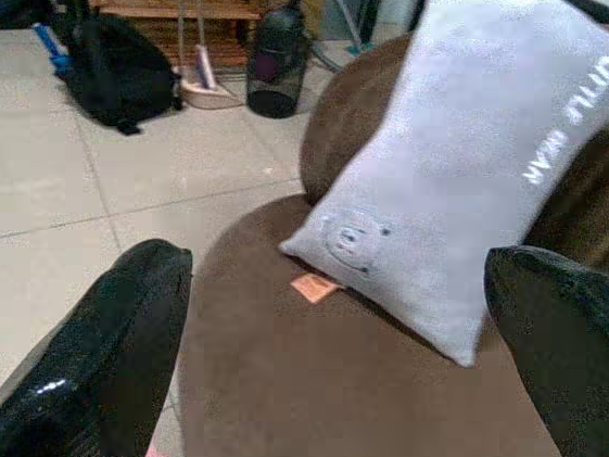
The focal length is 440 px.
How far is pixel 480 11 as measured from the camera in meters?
0.49

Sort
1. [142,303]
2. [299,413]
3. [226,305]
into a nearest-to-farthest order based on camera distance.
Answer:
[142,303] < [299,413] < [226,305]

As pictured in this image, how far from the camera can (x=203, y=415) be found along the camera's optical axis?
0.47 meters

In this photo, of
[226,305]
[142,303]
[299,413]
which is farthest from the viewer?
[226,305]

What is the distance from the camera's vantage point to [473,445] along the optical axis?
472 mm

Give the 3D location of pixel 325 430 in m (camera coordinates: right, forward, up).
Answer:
(0.021, 0.453, -0.208)

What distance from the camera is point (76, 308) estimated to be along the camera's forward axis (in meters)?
0.07

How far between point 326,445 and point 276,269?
23.4cm

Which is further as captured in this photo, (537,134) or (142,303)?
(537,134)

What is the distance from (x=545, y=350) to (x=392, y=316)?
49.5 centimetres

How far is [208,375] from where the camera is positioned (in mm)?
497

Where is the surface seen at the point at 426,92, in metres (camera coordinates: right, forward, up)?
(0.141, 0.509, 0.158)

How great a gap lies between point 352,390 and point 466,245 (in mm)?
204

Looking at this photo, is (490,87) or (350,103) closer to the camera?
(490,87)

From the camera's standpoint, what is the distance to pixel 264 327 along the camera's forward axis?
0.53 metres

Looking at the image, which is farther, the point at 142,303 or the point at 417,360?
the point at 417,360

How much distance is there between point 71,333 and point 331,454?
0.43 meters

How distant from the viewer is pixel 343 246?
536 mm

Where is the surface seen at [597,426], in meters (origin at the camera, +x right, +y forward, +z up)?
(0.047, 0.070, -0.032)

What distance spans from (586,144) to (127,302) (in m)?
0.65

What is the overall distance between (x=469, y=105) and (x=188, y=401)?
452 millimetres

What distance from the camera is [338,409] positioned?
0.47 m

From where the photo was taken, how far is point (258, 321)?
0.54m
